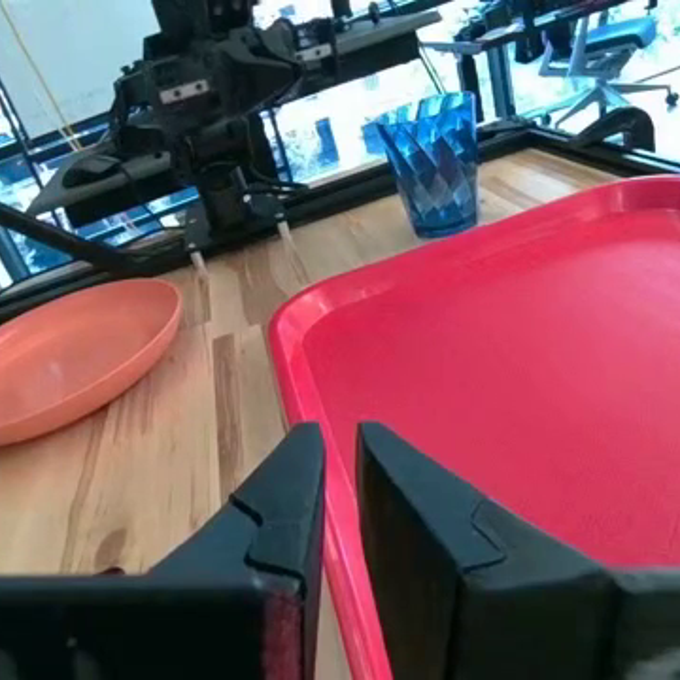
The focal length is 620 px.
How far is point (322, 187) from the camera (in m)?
0.78
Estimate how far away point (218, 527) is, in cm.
6.7
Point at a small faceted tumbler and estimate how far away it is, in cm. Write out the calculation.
Pixel: (427, 131)
Opposite edges: (397, 182), (474, 151)
Apparent span = √((474 − 397)² + (182 − 151)²) = 83 px
Real span ≈ 7.3 cm
Depth = focal length × real span / apparent span = 620 × 7.3 / 83 = 54.5 cm
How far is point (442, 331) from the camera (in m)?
0.43
